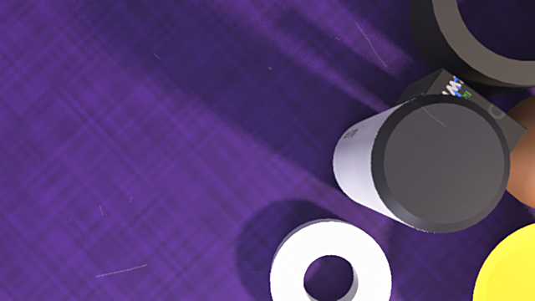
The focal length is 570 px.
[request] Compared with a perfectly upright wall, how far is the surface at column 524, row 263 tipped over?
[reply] 90 deg
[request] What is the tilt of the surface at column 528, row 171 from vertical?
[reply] 38 deg
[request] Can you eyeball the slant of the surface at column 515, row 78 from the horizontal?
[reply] 0 deg
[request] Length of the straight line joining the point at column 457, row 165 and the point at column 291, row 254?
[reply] 14 cm
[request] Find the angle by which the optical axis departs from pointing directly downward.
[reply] 1 deg
